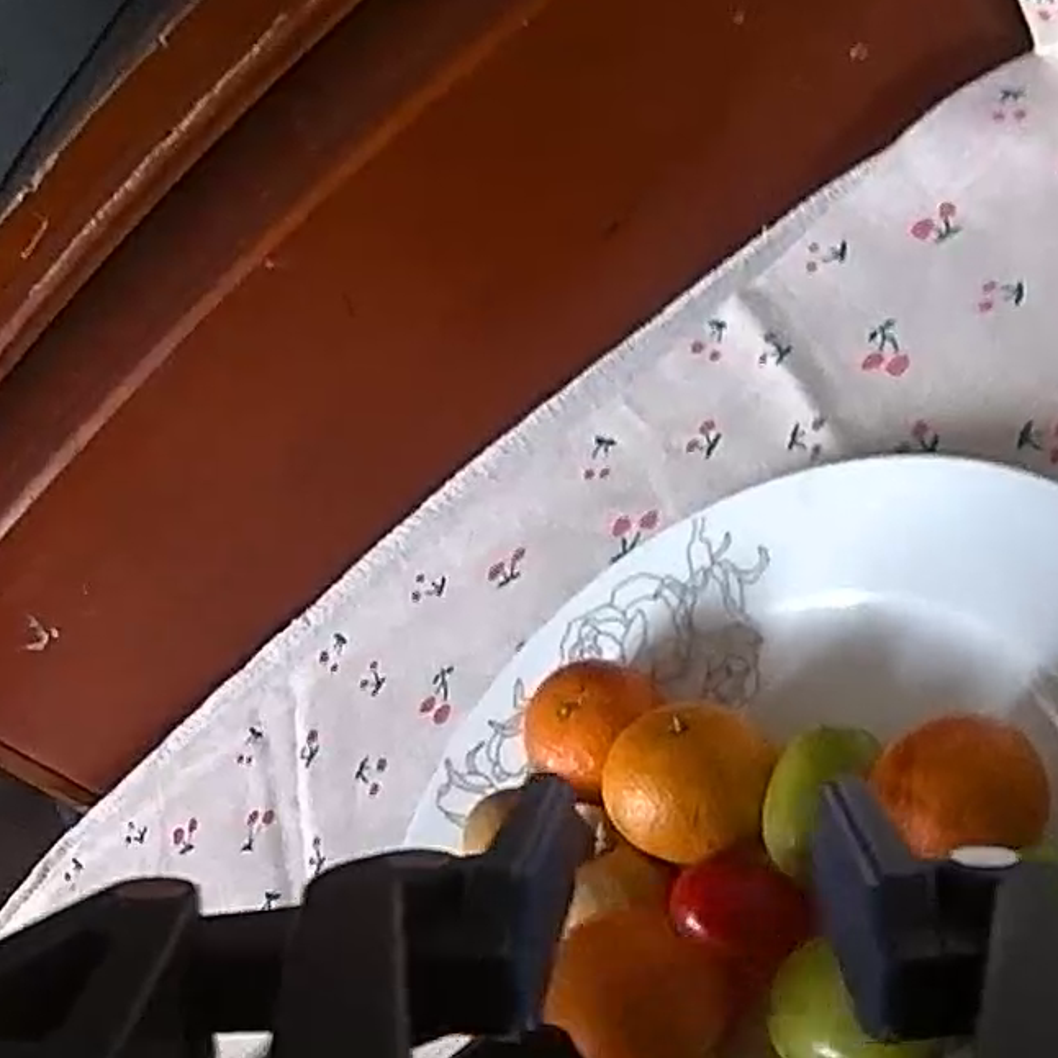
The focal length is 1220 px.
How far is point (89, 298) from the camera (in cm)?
29.8
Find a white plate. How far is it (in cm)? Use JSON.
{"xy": [878, 595], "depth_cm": 25.2}
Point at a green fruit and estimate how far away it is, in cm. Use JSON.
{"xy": [814, 1032], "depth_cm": 18.4}
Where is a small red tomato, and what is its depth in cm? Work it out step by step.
Position in the image: (742, 906)
Edges: (707, 947), (776, 868)
Span in pixels = √((776 − 707)² + (947 − 868)²) = 105 px
Physical span ≈ 2.0 cm
Depth = focal length × physical span ÷ span in pixels = 1220 × 2.0 ÷ 105 = 23.2 cm
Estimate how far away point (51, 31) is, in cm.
39.2
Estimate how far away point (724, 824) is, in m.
0.22
